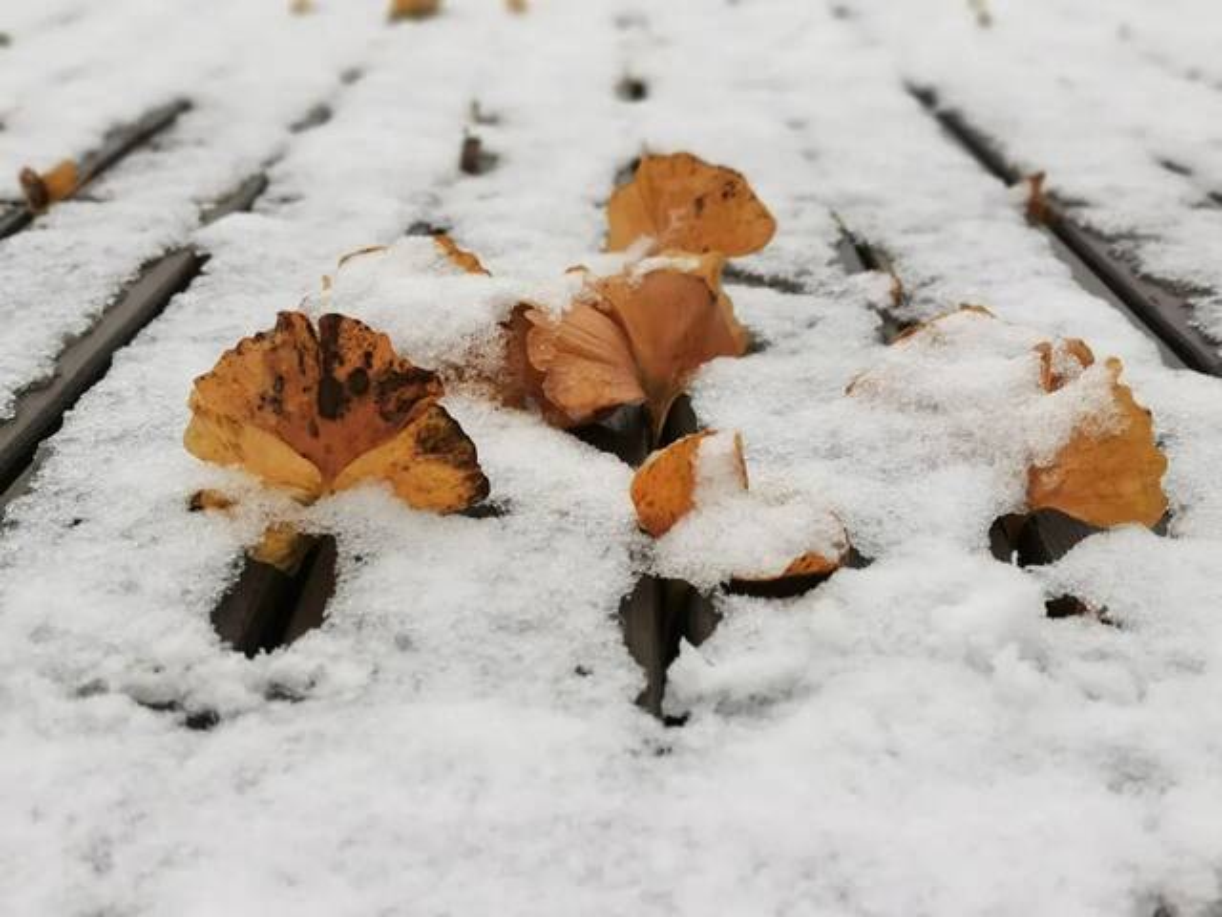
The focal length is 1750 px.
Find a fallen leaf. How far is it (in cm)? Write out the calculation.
Position in the image: (1091, 451)
Edge pixels: (927, 321), (1163, 505)
Apparent size = √((1163 − 927)² + (505 − 321)²) = 299 px
Physical size ≈ 5.9 cm
Distance = focal length × physical size / apparent size = 1750 × 5.9 / 299 = 34.5 cm
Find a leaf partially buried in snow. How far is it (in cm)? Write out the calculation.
Position in the image: (1035, 413)
Edge pixels: (898, 341), (1165, 497)
Apparent size = √((1165 − 898)² + (497 − 341)²) = 309 px
Physical size ≈ 6.4 cm
Distance = focal length × physical size / apparent size = 1750 × 6.4 / 309 = 36.2 cm
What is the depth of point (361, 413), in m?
0.333
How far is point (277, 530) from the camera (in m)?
0.341
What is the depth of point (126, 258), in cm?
47.1
